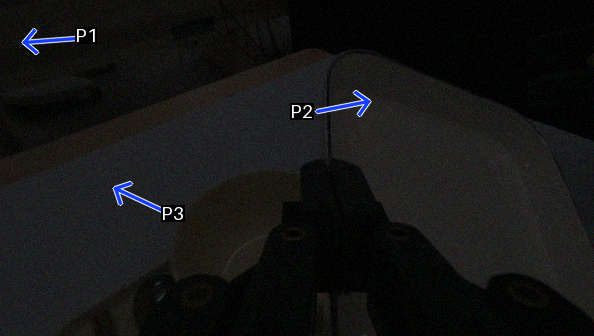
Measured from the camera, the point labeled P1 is 1031 mm away.
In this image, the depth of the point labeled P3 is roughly 324 mm.
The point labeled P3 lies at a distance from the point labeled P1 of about 1115 mm.
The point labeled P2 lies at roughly 216 mm from the camera.
